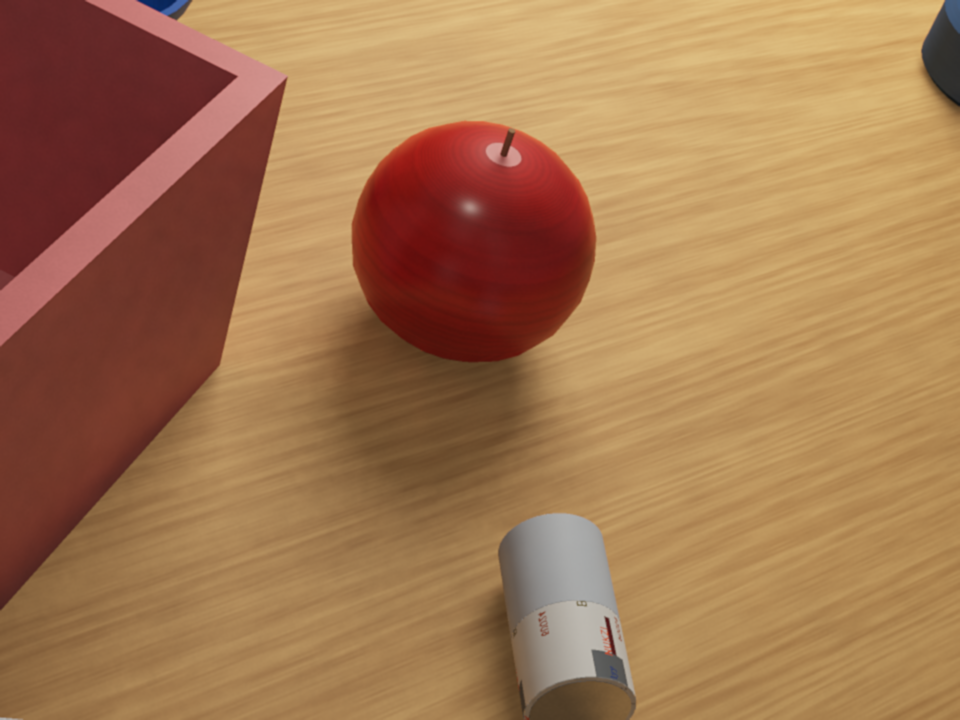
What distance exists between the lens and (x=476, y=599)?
0.574 m

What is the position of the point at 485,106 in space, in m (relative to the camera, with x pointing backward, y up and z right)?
(-0.765, 0.105, 0.002)

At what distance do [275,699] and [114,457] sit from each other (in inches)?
3.53

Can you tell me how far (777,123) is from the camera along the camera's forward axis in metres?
0.814

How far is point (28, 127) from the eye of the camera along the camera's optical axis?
0.576m

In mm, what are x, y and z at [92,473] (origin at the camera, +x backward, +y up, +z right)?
(-544, -33, -114)

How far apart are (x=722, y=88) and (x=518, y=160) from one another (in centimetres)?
23.8

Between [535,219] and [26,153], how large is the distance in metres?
0.163

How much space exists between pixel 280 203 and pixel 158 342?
6.03 inches

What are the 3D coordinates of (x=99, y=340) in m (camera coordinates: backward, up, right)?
(-0.495, 0.005, -0.102)

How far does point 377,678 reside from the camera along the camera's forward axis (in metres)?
0.543

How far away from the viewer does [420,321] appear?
0.611m

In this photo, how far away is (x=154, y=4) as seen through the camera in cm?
73.1

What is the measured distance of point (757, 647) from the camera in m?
0.591

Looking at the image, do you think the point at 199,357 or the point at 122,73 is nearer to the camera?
the point at 122,73

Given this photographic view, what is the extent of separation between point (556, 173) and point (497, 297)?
0.049 m

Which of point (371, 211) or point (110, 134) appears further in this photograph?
point (371, 211)

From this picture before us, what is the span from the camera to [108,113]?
560mm

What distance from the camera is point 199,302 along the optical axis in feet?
1.846

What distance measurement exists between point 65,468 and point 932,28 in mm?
522
